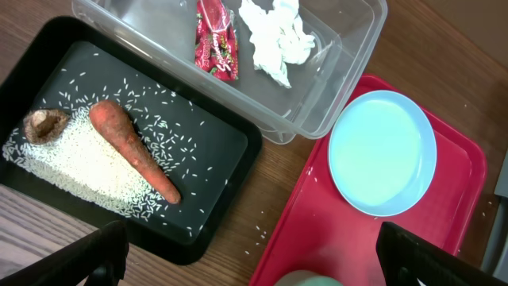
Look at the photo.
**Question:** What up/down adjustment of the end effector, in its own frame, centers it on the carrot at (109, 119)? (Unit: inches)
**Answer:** Down: 1.1 inches.

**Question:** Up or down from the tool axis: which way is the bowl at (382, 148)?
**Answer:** Down.

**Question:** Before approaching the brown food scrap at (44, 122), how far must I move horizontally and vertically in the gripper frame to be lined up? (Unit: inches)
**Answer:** Left: 8.9 inches and down: 1.1 inches.

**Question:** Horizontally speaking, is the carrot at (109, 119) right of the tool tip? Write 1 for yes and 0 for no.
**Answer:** 0

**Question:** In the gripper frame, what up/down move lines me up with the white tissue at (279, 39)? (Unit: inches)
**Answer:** Up: 1.9 inches.

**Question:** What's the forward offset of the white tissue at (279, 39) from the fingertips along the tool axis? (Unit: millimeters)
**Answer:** 288 millimeters.

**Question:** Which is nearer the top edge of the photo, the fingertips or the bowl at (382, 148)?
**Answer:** The bowl at (382, 148).

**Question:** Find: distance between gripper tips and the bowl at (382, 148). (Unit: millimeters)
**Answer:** 359 millimeters.

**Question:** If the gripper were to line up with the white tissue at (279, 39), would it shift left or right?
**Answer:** Right.

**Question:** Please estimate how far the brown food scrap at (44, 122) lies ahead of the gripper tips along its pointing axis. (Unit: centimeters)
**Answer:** 18.6 centimeters.

